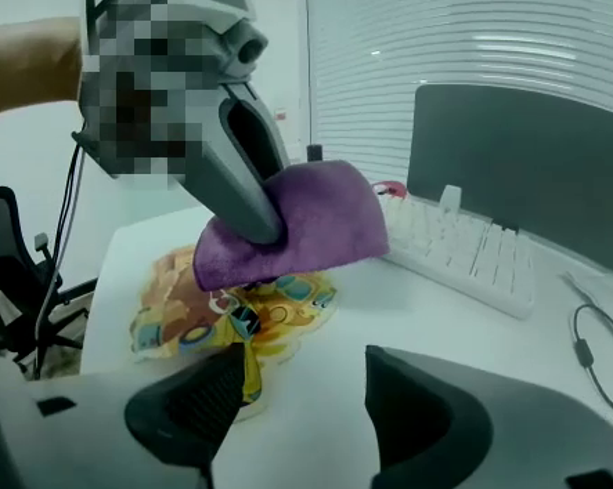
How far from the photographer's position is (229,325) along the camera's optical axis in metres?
0.155

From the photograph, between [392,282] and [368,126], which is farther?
[368,126]

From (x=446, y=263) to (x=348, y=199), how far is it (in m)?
0.142

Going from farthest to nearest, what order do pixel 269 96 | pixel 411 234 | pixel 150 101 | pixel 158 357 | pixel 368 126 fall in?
pixel 269 96 > pixel 368 126 > pixel 411 234 > pixel 158 357 > pixel 150 101

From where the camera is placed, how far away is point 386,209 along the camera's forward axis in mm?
290

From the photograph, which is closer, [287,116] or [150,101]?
[150,101]

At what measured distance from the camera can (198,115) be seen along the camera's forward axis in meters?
0.096

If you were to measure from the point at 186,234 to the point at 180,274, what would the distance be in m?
0.121

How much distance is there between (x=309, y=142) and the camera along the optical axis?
694mm

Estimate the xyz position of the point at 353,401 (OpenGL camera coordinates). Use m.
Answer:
(0.028, -0.092, -0.105)

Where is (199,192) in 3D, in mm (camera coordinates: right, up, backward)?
(-64, 31, -115)

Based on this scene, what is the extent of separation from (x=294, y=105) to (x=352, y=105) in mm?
1240

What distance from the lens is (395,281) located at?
204mm

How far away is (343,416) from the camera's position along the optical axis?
0.319 feet

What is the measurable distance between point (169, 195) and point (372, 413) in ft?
5.385

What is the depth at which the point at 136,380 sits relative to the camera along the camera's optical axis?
10.2cm

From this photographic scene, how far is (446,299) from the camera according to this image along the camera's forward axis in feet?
0.579

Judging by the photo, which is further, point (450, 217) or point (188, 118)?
point (450, 217)

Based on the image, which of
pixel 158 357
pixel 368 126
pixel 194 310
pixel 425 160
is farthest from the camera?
pixel 368 126

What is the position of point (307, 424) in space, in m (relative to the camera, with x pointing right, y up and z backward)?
(0.002, -0.098, -0.093)

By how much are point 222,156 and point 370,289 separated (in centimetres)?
16.7

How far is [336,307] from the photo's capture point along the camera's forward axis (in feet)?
0.573
